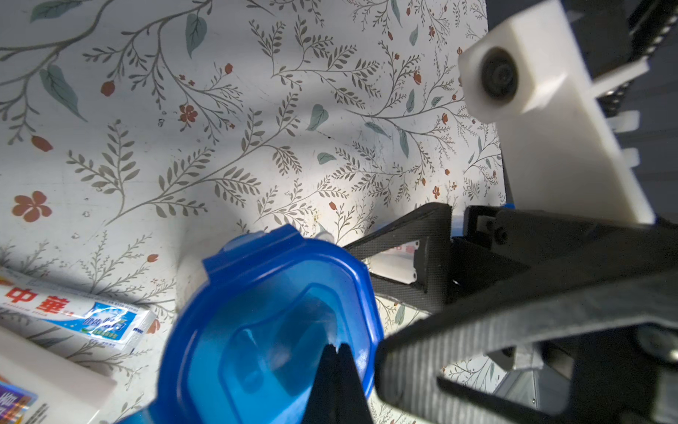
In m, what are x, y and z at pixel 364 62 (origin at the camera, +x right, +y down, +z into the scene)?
(0.029, -0.161, 0.291)

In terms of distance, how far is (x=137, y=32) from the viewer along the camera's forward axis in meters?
0.17

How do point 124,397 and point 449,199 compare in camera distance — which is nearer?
point 124,397

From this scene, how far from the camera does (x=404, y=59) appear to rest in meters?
0.33

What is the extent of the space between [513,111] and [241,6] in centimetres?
23.3

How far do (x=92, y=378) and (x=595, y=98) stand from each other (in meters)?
0.27

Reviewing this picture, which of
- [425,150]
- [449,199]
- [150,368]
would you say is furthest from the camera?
[449,199]

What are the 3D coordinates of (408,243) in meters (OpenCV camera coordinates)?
(0.042, 0.018, 0.153)

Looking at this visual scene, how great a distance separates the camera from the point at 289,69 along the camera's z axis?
0.786ft

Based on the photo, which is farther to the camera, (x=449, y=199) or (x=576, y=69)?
(x=449, y=199)

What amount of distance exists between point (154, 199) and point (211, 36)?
5.15 inches

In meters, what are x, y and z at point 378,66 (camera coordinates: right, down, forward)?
(0.047, -0.164, 0.303)

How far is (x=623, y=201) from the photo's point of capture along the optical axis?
8.3 centimetres

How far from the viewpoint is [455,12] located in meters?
0.39

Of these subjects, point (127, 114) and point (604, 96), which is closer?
point (604, 96)

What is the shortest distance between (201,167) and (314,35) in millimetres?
169

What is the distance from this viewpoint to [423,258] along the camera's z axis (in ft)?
0.46

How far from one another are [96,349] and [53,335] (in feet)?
0.08

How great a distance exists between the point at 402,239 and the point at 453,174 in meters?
0.30

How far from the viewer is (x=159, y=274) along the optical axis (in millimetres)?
184

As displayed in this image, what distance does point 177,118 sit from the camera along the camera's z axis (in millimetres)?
189

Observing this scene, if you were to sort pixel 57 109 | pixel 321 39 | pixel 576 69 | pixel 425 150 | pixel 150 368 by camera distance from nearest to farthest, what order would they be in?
pixel 576 69
pixel 57 109
pixel 150 368
pixel 321 39
pixel 425 150

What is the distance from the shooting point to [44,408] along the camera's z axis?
0.437 feet
